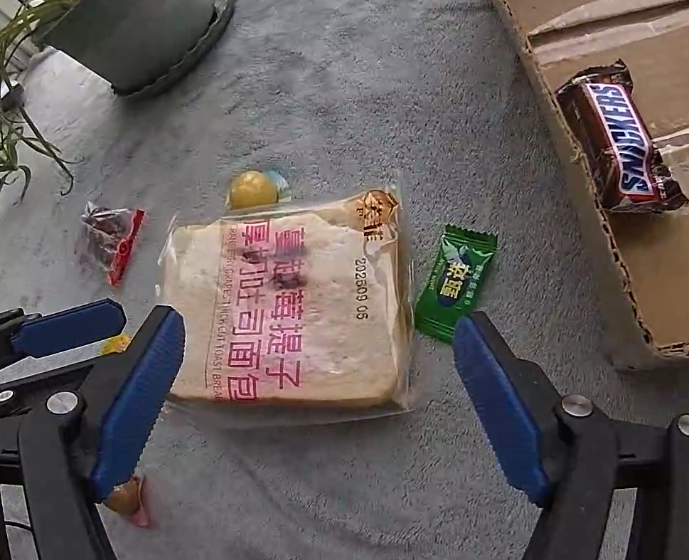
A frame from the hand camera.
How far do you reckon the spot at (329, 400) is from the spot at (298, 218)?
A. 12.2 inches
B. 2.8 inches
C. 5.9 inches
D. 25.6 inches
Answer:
B
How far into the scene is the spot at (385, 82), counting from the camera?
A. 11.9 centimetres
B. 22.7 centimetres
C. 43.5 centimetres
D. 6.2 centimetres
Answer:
B
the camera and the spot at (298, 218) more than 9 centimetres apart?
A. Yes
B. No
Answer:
A
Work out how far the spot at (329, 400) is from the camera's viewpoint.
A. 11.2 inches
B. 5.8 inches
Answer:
B
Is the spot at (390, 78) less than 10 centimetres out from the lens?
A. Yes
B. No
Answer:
B
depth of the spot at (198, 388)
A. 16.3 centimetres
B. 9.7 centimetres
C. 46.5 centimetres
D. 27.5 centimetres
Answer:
A
